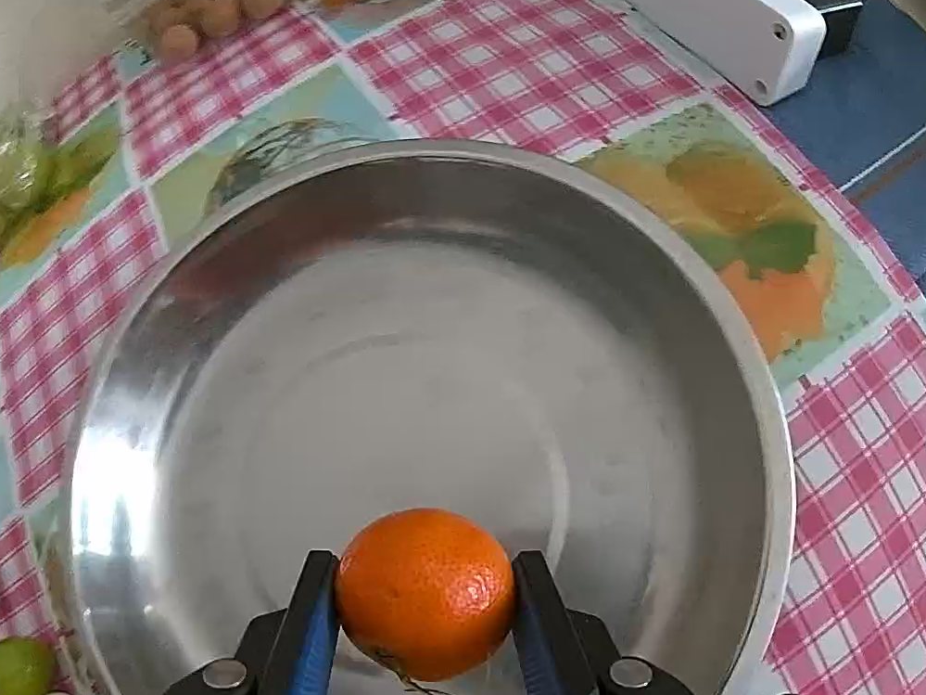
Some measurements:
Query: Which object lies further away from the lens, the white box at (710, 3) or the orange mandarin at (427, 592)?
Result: the white box
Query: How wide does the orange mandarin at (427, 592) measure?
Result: approx. 36 mm
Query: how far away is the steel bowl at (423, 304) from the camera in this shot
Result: approx. 198 mm
